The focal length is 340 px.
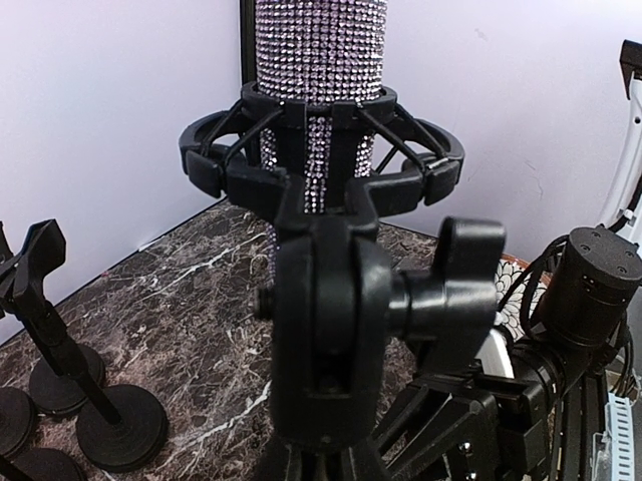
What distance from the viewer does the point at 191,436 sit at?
0.303m

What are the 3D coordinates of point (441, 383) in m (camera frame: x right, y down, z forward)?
(0.074, 0.081, 0.177)

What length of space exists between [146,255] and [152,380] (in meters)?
0.286

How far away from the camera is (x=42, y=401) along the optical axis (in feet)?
0.948

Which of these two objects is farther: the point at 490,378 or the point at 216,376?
the point at 216,376

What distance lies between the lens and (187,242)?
0.621m

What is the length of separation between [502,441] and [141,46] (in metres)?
0.695

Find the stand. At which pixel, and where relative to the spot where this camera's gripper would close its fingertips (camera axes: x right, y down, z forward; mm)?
[321,301], offset (-1, -46, -45)

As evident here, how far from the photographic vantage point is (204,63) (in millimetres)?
628

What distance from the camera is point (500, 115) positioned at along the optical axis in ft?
1.758

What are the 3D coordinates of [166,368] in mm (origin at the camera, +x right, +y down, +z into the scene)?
(-180, 155, 377)

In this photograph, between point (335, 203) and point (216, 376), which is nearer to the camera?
point (335, 203)

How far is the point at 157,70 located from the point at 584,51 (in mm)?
764

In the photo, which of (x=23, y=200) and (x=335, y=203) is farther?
(x=23, y=200)

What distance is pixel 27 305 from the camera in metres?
0.166

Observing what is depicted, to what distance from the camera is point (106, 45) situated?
430 millimetres

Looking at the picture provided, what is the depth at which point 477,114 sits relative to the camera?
55.7 centimetres

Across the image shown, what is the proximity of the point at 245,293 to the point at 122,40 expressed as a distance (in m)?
0.474
